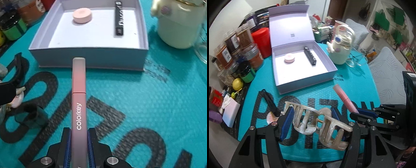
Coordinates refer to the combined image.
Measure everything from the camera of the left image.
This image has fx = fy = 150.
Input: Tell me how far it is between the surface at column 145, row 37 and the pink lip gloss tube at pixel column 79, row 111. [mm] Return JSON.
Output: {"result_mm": 188}
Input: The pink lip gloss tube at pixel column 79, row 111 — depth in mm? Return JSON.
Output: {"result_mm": 120}
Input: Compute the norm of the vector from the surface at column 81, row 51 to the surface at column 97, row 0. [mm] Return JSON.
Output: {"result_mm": 218}
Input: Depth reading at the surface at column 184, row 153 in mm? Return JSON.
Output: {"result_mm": 195}
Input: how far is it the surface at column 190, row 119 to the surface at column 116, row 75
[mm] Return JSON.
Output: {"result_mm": 160}
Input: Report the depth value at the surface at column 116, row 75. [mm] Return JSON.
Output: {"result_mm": 274}
